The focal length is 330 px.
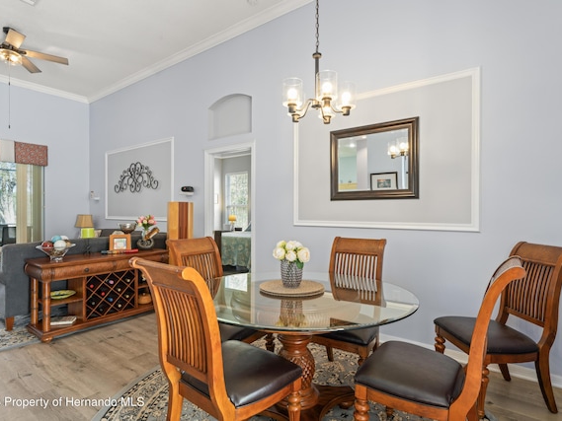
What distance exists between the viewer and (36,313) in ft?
10.6

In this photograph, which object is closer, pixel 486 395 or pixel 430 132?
pixel 486 395

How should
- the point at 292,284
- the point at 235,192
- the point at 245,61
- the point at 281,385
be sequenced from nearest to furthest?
the point at 281,385 → the point at 292,284 → the point at 245,61 → the point at 235,192

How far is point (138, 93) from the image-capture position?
5.65 metres

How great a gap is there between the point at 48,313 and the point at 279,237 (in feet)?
7.72

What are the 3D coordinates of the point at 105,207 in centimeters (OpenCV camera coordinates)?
(-341, -6, 640)

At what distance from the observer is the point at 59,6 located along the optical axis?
3.74 m

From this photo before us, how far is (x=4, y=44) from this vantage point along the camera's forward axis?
160 inches

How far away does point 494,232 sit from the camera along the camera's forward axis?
2.51 m

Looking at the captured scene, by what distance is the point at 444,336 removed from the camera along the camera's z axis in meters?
2.10

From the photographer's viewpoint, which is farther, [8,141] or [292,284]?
[8,141]

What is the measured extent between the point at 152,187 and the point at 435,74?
14.4 feet

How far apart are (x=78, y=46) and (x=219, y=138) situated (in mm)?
2429

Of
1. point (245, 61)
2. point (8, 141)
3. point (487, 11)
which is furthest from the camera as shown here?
point (8, 141)

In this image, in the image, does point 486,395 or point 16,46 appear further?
point 16,46

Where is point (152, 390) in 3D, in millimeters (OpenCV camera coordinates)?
(-866, 1218, 2227)

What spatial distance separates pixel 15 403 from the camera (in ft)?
6.90

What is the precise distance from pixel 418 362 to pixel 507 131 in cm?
191

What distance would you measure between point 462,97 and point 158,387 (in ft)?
10.3

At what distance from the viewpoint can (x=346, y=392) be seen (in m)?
2.05

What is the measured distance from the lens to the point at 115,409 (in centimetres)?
202

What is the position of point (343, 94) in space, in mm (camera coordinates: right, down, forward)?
(419, -786, 2231)

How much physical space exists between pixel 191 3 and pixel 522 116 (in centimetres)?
344
